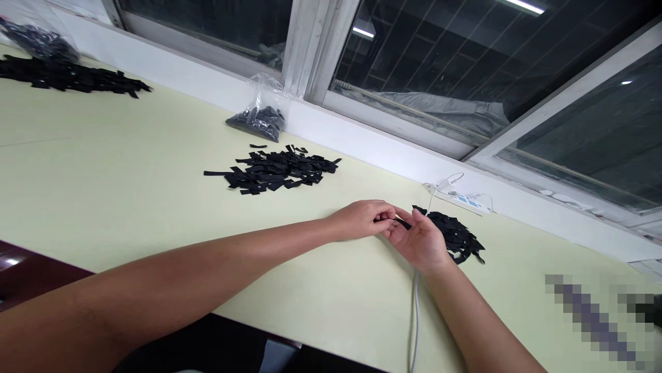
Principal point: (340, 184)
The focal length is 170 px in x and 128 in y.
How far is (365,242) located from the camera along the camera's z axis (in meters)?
0.32

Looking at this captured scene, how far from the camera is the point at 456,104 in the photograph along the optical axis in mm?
703

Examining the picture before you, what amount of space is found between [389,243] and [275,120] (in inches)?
22.78

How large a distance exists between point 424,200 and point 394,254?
11.99 inches

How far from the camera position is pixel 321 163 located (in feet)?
1.70

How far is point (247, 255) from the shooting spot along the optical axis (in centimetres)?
18.4

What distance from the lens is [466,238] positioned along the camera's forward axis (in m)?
0.43

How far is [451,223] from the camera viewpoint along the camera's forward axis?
442 millimetres

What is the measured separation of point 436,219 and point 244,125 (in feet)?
2.18

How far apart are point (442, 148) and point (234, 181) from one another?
2.405ft

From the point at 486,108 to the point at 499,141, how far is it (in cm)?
24.5

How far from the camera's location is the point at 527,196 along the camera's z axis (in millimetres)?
673

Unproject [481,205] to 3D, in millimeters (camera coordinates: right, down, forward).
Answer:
(524, 103, 614)

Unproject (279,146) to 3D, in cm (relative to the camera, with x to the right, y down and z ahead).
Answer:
(-19.3, -16.2, 52.9)

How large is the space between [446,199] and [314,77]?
2.439 feet

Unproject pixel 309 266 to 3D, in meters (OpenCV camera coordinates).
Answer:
(-0.047, 0.165, 0.253)

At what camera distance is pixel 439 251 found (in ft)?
0.82

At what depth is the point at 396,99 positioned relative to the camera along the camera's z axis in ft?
2.47
